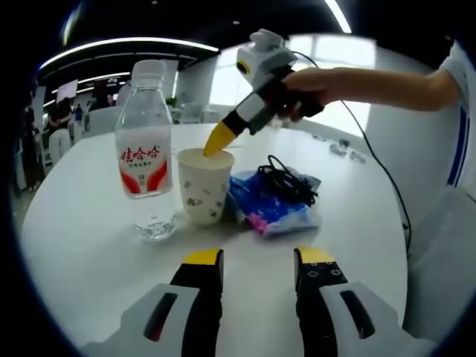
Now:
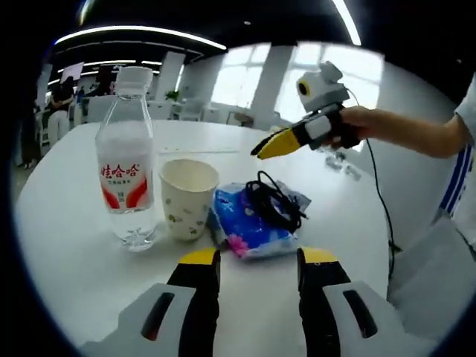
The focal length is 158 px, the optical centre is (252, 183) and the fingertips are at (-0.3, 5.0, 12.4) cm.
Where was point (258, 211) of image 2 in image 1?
[272, 192]
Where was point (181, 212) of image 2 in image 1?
[200, 193]
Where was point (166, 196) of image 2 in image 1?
[185, 179]
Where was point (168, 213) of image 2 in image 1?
[187, 198]
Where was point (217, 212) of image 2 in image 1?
[234, 196]
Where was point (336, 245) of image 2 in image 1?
[349, 225]
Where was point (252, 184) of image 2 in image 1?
[264, 168]
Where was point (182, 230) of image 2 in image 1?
[202, 213]
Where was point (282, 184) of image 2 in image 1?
[293, 169]
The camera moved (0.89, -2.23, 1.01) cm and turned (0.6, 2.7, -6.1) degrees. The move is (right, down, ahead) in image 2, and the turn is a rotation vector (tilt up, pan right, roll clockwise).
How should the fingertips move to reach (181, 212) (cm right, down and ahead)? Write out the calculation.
Match in image 1: (200, 193)
Lens distortion: too large to triangulate
Depth ≈ 14.2 cm
Right of the camera ≈ -7.0 cm
Down from the camera ≈ 2.9 cm
Offset = (right, down, depth) - fingertips = (-7.0, 2.9, 14.2) - (-0.3, 5.0, 12.4) = (-6.7, -2.1, 1.8) cm
If I closed now, would that point be between the fingertips? no
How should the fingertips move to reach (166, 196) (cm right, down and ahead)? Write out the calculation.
Match in image 1: (185, 179)
Lens distortion: too large to triangulate
Depth ≈ 13.6 cm
Right of the camera ≈ -8.3 cm
Down from the camera ≈ 1.3 cm
Offset = (right, down, depth) - fingertips = (-8.3, 1.3, 13.6) - (-0.3, 5.0, 12.4) = (-8.0, -3.7, 1.2) cm
If I closed now, would that point be between the fingertips? no
